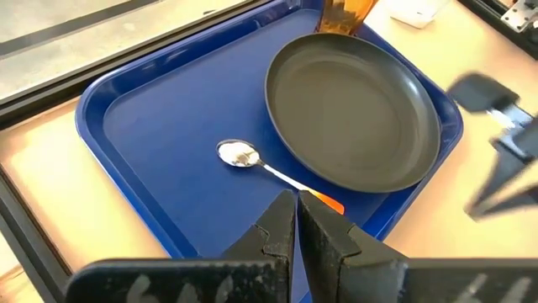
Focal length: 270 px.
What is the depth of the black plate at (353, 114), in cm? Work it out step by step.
Real size ≈ 24.7 cm
Edges: (274, 59), (430, 168)
Apparent size = √((430 - 274)² + (168 - 59)²) = 190 px
Distance from the camera = focal length × real size / apparent size = 270 × 24.7 / 190 = 35.1 cm
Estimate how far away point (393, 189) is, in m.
0.319
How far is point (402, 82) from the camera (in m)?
0.409
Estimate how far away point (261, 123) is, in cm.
36.1
